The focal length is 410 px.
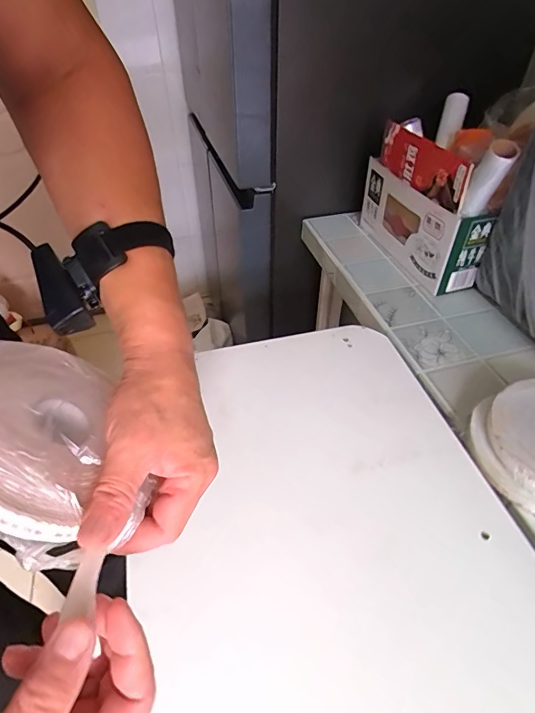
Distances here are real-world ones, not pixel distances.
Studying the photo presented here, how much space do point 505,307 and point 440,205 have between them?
194mm

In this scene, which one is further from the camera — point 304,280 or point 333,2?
point 304,280

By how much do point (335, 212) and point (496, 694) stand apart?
0.849 m

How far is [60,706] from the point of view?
0.621 feet

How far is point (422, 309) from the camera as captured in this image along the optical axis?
0.678m

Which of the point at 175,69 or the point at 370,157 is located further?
the point at 175,69

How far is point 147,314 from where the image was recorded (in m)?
0.290

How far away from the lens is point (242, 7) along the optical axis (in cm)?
63.5

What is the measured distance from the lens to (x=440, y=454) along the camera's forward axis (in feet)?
1.584

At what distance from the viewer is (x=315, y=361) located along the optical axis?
595 millimetres

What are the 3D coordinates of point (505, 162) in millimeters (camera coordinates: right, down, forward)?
(303, -247, 519)

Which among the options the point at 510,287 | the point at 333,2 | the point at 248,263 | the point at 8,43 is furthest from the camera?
the point at 248,263

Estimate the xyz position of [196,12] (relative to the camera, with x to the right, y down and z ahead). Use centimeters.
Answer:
(-15.2, -73.2, 86.9)

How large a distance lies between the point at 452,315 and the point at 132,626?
65.1cm

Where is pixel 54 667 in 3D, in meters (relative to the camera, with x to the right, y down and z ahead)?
(-0.102, 0.149, 0.195)

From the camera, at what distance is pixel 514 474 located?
44.7cm

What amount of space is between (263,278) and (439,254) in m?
0.435

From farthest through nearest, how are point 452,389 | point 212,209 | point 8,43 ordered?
point 212,209 → point 452,389 → point 8,43

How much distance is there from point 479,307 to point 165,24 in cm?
120.0

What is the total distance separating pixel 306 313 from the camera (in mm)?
1031

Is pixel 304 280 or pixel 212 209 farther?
pixel 212 209

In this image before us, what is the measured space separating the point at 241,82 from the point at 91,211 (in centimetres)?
53.8

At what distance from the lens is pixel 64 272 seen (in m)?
0.318
